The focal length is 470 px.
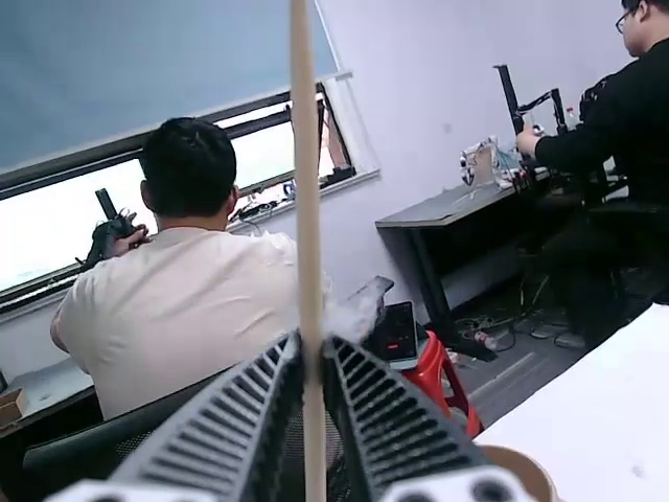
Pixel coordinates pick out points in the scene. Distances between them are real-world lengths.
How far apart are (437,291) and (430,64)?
3.988 ft

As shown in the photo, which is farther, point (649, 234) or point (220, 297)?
point (649, 234)

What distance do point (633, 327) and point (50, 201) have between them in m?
2.07

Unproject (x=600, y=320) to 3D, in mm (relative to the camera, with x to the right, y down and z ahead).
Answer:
(973, 250, 1741)

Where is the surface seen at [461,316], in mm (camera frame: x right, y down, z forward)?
(659, 334, 2469)

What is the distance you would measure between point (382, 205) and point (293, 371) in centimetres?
231.4

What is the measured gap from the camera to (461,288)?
7.958 ft

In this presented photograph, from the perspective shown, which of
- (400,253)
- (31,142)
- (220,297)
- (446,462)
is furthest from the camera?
(400,253)

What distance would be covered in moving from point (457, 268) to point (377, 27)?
50.78 inches

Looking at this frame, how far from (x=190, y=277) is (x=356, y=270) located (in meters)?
1.63

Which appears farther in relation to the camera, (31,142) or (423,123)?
(423,123)

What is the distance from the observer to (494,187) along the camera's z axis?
7.150 ft

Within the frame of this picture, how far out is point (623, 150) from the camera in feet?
4.57

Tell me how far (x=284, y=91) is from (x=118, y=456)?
2.01 metres

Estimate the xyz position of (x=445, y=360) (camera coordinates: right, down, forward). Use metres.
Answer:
(0.360, 0.351, 1.539)

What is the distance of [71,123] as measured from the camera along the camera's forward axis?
1957 mm

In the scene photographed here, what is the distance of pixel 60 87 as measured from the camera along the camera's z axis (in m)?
1.94

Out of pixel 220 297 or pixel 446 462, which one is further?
pixel 220 297

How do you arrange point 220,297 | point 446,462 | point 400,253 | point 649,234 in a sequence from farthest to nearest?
point 400,253
point 649,234
point 220,297
point 446,462

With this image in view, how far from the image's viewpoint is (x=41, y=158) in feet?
6.29

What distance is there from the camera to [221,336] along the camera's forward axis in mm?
725

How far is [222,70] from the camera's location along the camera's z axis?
216.2 cm

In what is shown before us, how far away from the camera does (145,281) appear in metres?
0.73
